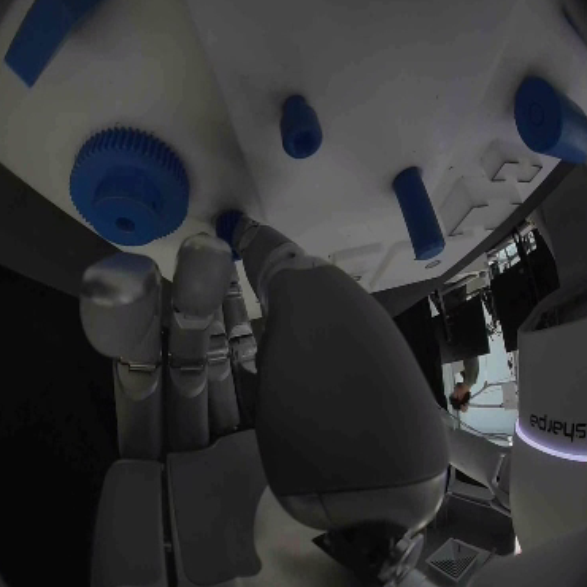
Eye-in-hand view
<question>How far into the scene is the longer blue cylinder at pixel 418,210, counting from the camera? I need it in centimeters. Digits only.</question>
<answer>8.5</answer>
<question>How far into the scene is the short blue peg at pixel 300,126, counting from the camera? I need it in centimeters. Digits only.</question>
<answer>5.5</answer>
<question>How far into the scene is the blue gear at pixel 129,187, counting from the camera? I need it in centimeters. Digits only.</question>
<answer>7.2</answer>
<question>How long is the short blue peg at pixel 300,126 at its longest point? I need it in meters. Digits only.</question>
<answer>0.018</answer>
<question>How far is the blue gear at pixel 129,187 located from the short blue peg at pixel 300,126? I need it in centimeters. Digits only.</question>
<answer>7.1</answer>
